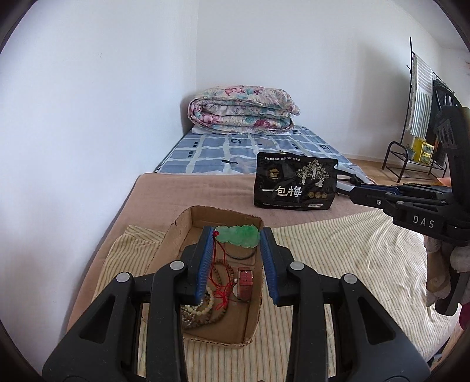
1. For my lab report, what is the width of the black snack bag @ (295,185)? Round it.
Just about 15 cm.
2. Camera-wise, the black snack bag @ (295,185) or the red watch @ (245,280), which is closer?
I'd say the red watch.
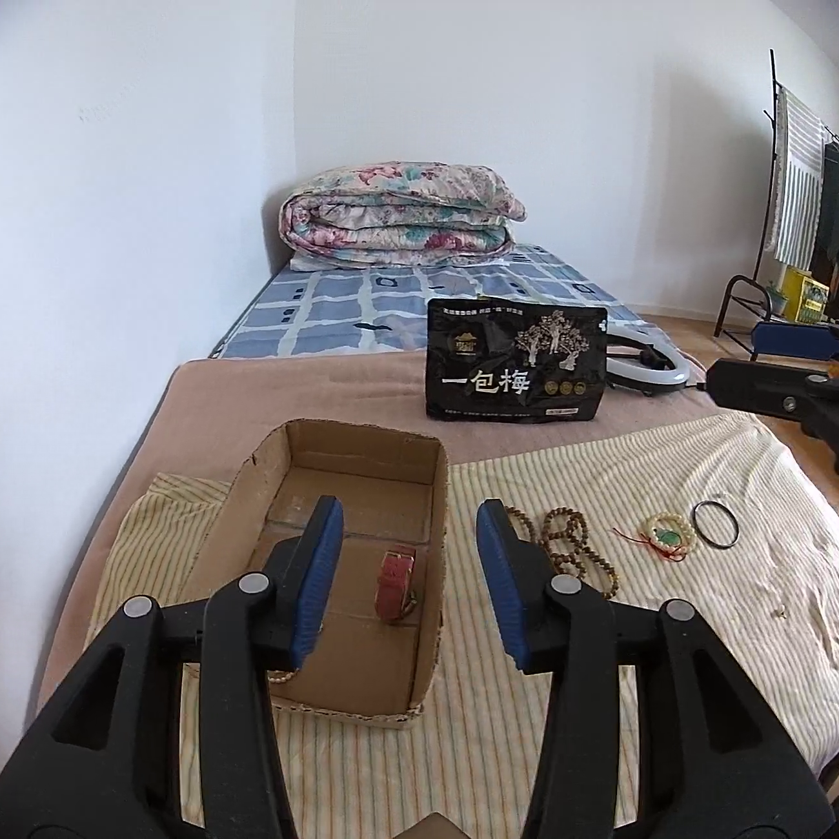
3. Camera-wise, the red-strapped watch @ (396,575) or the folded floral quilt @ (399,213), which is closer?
I'd say the red-strapped watch.
